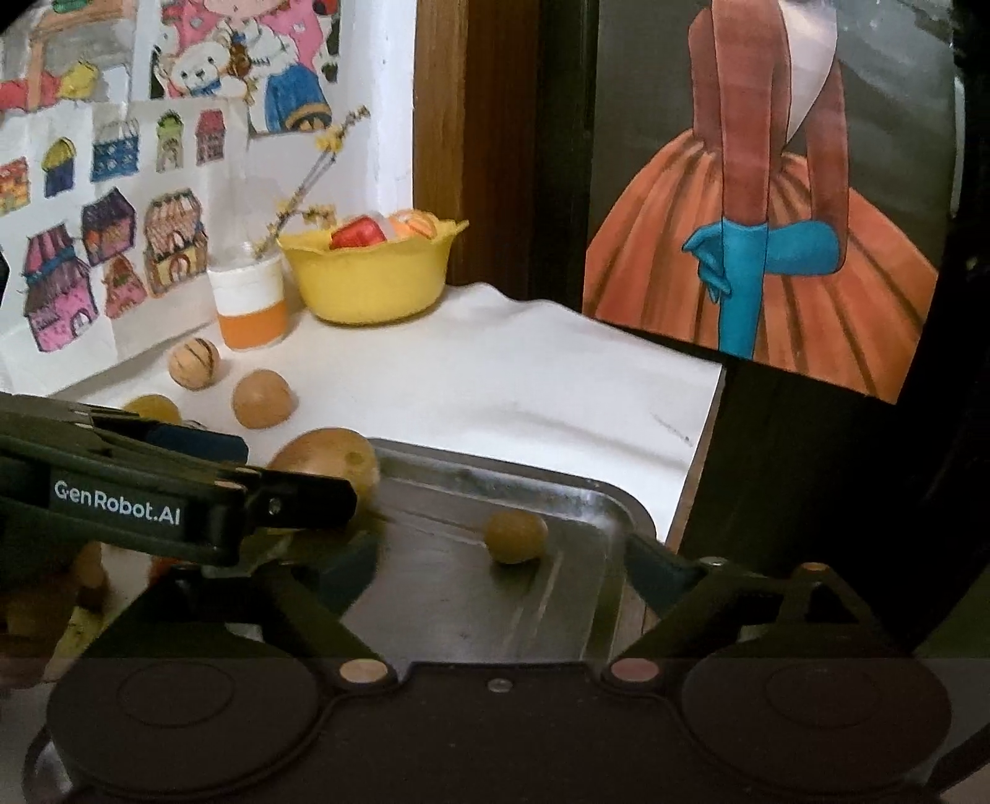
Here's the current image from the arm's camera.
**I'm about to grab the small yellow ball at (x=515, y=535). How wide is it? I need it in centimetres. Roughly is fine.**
3

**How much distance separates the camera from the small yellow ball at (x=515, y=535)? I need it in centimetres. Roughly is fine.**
21

